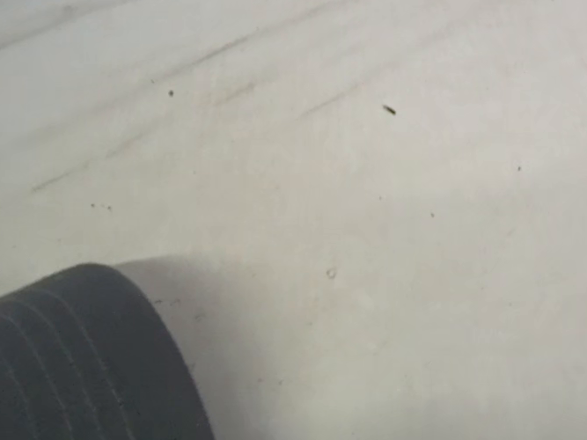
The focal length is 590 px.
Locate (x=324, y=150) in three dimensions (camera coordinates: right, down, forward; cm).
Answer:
(1.4, -2.5, 23.5)

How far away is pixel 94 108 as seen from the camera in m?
0.29

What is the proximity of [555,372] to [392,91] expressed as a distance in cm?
13.8

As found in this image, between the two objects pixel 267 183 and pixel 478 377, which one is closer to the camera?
pixel 478 377

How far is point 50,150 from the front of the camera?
276 mm

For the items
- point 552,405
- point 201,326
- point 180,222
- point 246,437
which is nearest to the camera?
point 552,405

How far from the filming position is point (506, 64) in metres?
0.24

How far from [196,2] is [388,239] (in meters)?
0.20

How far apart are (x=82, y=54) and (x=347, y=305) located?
20.5cm

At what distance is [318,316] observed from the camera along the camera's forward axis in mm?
186

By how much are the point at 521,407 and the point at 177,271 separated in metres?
0.12

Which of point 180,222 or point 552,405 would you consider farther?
point 180,222

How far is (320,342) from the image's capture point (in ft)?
0.59

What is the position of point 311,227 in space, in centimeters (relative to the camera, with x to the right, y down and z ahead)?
(0.8, 0.2, 21.1)

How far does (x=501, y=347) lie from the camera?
6.29 inches

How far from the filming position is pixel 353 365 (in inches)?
6.73

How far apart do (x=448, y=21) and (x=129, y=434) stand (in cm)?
21.3

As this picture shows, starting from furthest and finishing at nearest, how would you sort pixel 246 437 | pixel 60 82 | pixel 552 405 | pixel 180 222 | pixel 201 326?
pixel 60 82 → pixel 180 222 → pixel 201 326 → pixel 246 437 → pixel 552 405

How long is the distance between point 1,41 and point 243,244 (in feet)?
0.67

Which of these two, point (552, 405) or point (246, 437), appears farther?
point (246, 437)

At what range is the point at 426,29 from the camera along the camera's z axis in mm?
274

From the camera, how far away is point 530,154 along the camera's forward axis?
20.5 cm

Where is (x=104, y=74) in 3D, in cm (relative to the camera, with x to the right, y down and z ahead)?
(-8.0, -6.2, 30.8)
